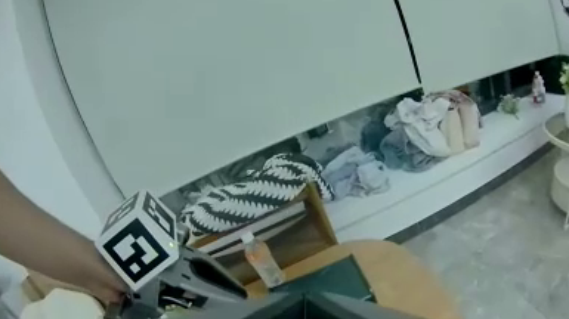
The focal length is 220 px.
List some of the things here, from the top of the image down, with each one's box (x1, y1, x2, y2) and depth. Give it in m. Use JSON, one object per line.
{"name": "pile of clothes", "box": [362, 90, 482, 171], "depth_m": 1.042}
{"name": "small green potted plant", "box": [498, 95, 519, 118], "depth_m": 1.193}
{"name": "pile of clothes", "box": [322, 146, 390, 199], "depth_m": 1.137}
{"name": "black and white striped cushion", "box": [180, 154, 334, 236], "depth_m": 0.615}
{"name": "clear plastic bottle", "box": [241, 232, 285, 288], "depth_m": 0.586}
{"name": "dark green book", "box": [272, 255, 375, 301], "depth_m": 0.526}

